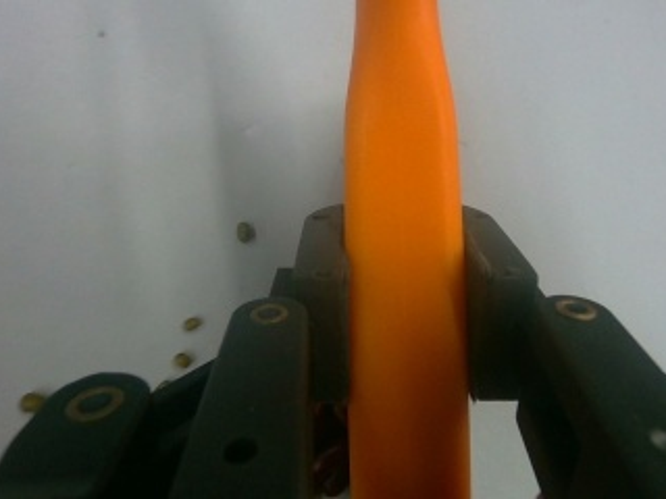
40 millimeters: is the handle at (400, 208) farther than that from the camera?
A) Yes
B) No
A
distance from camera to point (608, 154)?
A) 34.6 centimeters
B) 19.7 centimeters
B
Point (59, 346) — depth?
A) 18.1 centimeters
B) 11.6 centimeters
B
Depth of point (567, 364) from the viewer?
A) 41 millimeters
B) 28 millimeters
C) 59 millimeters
C
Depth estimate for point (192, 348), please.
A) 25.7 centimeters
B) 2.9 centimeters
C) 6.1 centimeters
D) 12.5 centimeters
D
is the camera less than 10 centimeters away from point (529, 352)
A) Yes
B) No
A
